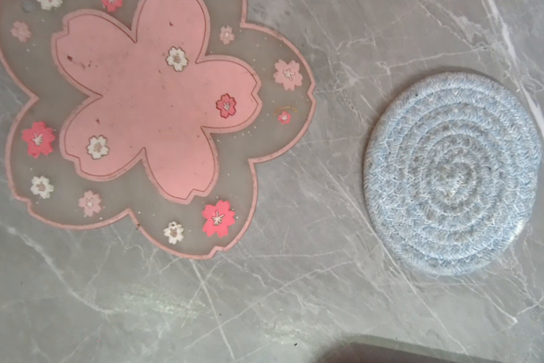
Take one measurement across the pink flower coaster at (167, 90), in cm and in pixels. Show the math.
Actual size ≈ 14.1 cm
Opposite edges: (24, 106), (311, 78)
Apparent size = √((311 - 24)² + (106 - 78)²) = 288 px
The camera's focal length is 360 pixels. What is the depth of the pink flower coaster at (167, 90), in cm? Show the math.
Depth = focal length × actual size / apparent size = 360 × 14.1 / 288 = 17.6 cm
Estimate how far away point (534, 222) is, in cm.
21.8
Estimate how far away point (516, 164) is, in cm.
20.7
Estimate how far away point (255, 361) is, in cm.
19.6
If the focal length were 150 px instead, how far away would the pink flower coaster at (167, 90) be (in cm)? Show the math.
Depth = focal length × actual size / apparent size = 150 × 14.1 / 288 = 7.3 cm
